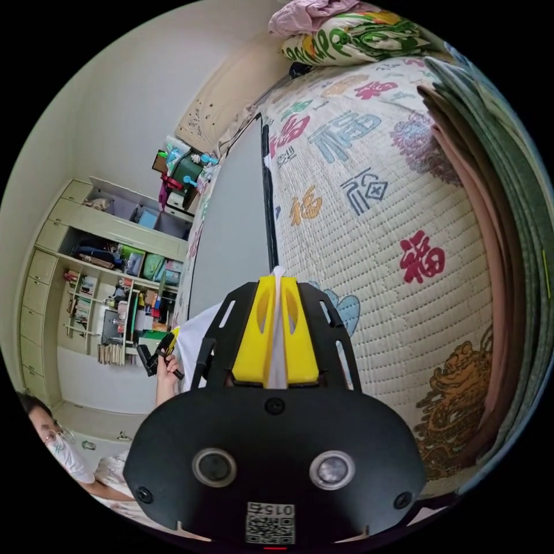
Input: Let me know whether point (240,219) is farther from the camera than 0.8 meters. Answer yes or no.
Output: no
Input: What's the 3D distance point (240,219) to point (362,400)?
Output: It comes to 0.477 meters.
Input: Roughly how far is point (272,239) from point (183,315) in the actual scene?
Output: Straight line: 0.688 meters.
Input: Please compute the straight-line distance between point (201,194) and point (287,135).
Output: Close to 1.387 meters.
